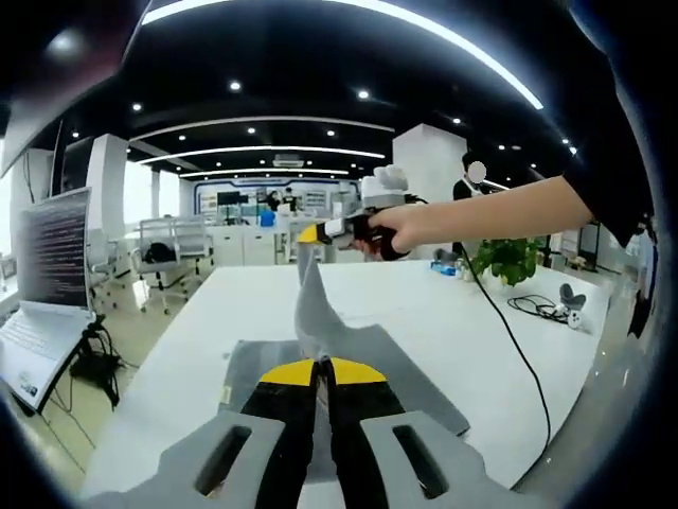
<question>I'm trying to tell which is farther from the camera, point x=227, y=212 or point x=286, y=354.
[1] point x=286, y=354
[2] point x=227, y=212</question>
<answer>[2]</answer>
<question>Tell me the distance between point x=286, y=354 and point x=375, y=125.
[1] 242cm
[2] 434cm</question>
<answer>[2]</answer>
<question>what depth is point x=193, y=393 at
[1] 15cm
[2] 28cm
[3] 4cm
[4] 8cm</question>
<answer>[2]</answer>
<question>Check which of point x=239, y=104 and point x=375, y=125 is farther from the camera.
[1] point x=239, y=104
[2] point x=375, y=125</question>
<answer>[2]</answer>
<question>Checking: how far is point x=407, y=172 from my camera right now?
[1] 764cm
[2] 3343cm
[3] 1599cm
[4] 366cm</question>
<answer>[4]</answer>
